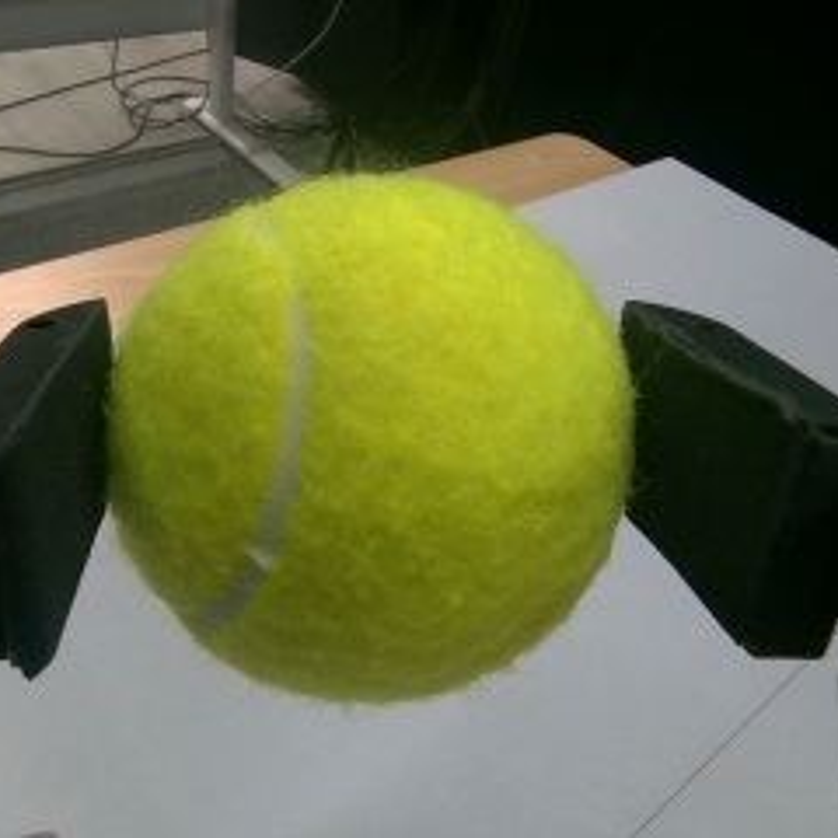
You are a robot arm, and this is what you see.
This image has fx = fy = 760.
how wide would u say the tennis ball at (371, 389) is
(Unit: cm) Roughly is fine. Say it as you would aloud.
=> seven centimetres
